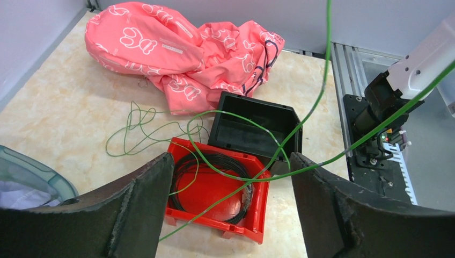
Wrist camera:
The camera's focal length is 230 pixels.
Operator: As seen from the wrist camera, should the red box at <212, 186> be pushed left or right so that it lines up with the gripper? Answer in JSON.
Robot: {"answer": "right"}
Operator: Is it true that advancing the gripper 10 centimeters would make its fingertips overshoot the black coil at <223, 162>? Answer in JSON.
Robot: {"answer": false}
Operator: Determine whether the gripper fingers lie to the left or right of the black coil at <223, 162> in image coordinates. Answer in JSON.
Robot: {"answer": "right"}
